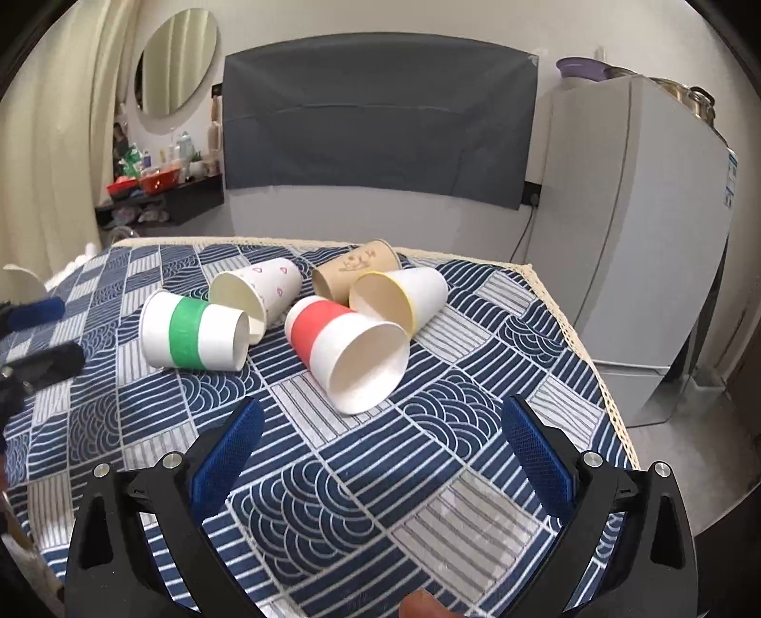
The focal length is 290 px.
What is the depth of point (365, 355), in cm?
21.6
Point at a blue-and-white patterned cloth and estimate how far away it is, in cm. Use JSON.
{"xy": [345, 516], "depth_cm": 14.7}
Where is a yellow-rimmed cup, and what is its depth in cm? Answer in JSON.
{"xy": [408, 297], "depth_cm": 24.8}
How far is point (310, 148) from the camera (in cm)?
90.1
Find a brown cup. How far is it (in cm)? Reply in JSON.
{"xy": [334, 277], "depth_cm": 29.8}
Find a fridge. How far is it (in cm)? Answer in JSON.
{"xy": [624, 262], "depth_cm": 45.7}
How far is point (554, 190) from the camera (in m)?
0.750
